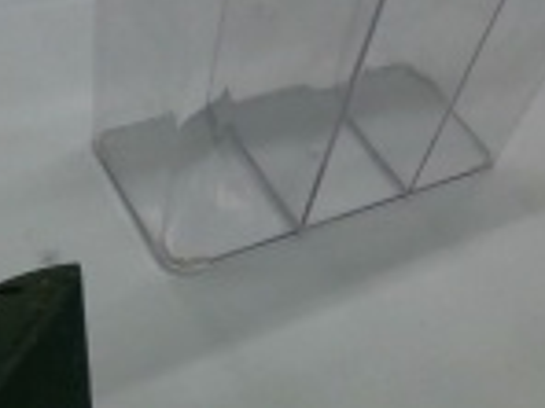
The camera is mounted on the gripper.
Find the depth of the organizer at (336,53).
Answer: roughly 0.182 meters
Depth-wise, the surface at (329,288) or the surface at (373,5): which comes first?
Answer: the surface at (373,5)
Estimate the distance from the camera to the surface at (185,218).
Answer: roughly 0.207 meters
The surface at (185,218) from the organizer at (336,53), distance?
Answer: roughly 0.058 meters
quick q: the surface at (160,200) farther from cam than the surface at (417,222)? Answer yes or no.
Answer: no
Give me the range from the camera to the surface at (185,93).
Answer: roughly 0.181 meters
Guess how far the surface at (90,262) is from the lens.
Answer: roughly 0.221 meters
